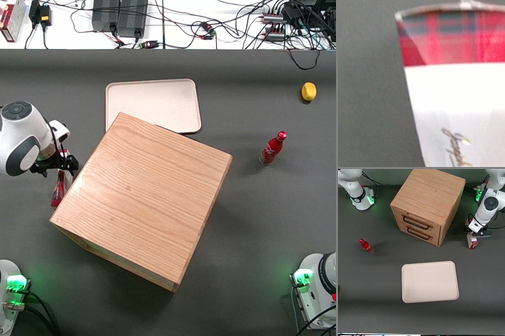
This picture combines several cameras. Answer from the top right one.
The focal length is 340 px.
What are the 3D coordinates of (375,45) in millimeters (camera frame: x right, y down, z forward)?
(-28, -24, 221)

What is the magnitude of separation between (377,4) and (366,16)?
10 millimetres

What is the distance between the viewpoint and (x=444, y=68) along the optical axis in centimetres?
10.6

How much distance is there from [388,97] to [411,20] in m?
0.117

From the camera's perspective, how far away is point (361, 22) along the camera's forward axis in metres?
0.220

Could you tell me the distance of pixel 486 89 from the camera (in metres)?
0.105

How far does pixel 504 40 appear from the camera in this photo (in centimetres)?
10.7

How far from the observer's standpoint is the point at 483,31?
0.106m

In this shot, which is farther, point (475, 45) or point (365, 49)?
point (365, 49)

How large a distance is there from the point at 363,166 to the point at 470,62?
0.155m

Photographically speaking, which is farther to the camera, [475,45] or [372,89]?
[372,89]

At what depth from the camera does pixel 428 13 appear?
0.110 m

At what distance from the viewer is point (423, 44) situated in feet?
0.359

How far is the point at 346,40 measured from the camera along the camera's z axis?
0.223 meters

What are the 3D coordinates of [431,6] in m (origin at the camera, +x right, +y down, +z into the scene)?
(0.007, -0.047, 0.211)

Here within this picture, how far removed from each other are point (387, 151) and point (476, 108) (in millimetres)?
137

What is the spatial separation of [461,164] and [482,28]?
0.044 meters

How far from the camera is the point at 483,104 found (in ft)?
0.344

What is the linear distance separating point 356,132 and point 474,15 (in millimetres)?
149

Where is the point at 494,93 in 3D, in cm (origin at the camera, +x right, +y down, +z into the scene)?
(2.3, 0.3, 10.6)
